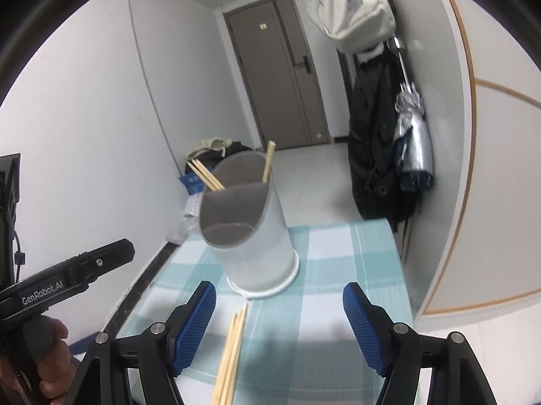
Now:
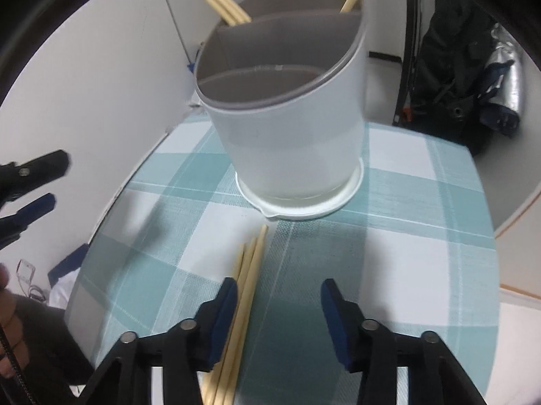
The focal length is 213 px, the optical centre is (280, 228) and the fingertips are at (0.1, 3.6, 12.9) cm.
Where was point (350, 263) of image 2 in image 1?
[293, 318]
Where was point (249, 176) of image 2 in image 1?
[235, 278]
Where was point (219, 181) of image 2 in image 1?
[218, 281]
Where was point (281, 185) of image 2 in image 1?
[251, 281]
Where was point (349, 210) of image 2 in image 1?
[293, 287]
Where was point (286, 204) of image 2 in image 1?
[257, 290]
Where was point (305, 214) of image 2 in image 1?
[268, 294]
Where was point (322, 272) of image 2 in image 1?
[278, 325]
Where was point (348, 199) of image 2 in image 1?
[292, 281]
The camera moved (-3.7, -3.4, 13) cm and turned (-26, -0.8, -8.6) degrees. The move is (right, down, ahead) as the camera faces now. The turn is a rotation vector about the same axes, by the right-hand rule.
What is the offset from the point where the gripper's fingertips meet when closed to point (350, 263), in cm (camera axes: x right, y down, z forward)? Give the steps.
In image 1: (293, 318)
Lens distortion: too large to triangulate
Depth by eye ~ 14.6 cm
Right of the camera ~ 5.0 cm
Down from the camera ~ 2.5 cm
Offset = (right, down, depth) - fingertips = (5.0, 2.5, 14.6) - (0.1, 3.6, 12.9) = (4.9, -1.1, 1.7) cm
Is that point where the fingertips would close? no
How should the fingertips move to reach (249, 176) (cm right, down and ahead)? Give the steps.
In image 1: (235, 278)
Lens distortion: too large to triangulate
Depth by eye ~ 14.2 cm
Right of the camera = (x - centre x) * depth / focal length = (249 - 280) * 14.2 / 213 = -2.1 cm
Down from the camera = (y - centre y) * depth / focal length = (176 - 228) * 14.2 / 213 = -3.5 cm
Offset = (right, down, depth) - fingertips = (-2.1, -3.5, 14.2) - (0.1, 3.6, 12.9) = (-2.2, -7.1, 1.3) cm
Is that point where the fingertips would close? no
